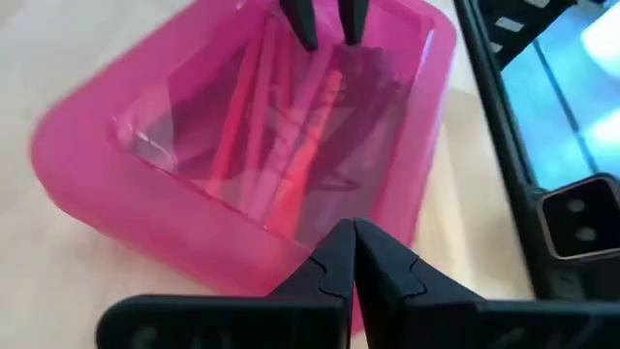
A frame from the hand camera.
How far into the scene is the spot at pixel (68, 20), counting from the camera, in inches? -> Approx. 7.0 inches.
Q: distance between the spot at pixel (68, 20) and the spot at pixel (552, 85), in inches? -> Approx. 98.7 inches.
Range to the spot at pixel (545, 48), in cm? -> Approx. 216.7 centimeters.
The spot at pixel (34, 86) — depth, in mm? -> Approx. 156 millimeters.
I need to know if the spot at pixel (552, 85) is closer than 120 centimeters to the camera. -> No.
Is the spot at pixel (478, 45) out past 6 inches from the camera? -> Yes.
